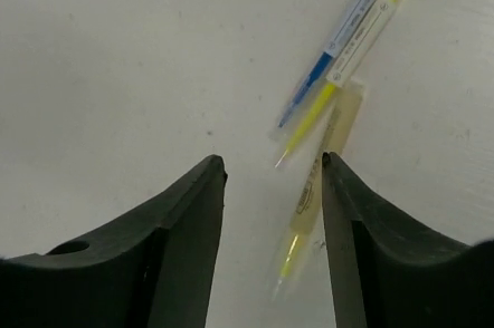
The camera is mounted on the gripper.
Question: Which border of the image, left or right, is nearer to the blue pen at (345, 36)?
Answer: right

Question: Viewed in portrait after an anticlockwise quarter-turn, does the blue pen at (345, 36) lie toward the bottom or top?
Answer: top

